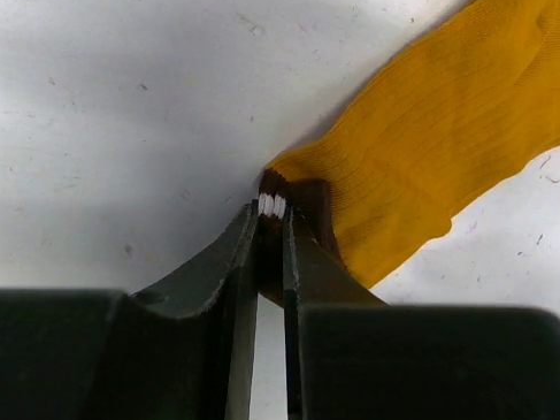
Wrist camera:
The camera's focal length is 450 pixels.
### Does the ray from the fingers go within 48 mm of the mustard sock at (x=547, y=62)?
no

### distance camera the mustard sock at (x=547, y=62)
about 195 mm

